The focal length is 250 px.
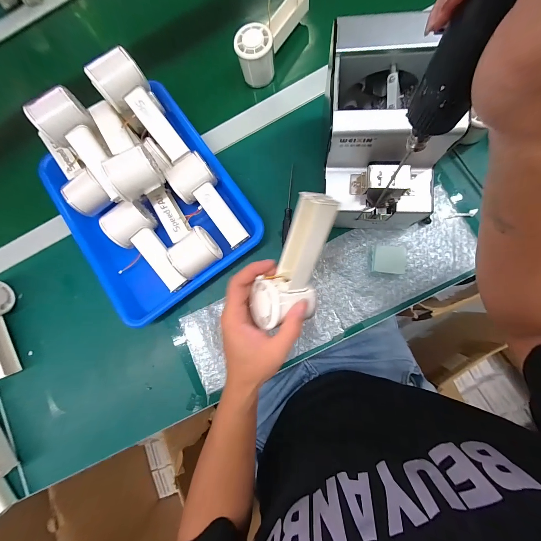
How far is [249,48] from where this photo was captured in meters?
0.374

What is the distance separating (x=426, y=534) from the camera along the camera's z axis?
18.5cm

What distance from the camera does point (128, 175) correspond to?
0.322 meters

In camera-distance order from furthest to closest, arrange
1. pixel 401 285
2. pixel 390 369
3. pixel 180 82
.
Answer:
pixel 180 82
pixel 390 369
pixel 401 285

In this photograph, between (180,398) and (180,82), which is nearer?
(180,398)

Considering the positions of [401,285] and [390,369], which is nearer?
[401,285]

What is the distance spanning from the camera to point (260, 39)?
1.227 ft

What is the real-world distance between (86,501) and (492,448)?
0.997 meters

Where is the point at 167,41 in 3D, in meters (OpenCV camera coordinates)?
(-0.218, -0.485, 0.538)

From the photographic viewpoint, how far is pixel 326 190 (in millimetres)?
312

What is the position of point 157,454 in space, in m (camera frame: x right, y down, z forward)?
(-0.451, 0.733, 1.017)

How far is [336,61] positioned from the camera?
0.845 ft

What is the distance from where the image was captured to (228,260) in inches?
14.56

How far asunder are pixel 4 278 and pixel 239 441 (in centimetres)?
46.7

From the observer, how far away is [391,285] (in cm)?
36.1

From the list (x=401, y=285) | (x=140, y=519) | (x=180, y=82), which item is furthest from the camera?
(x=140, y=519)

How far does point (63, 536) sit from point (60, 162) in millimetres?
933

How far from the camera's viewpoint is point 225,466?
0.292 metres

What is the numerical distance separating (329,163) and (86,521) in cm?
108.2

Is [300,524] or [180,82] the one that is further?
[180,82]

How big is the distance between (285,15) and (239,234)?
1.179 feet

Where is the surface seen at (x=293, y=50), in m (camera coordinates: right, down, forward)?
(0.041, -0.391, 0.452)

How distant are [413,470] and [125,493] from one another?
0.954m
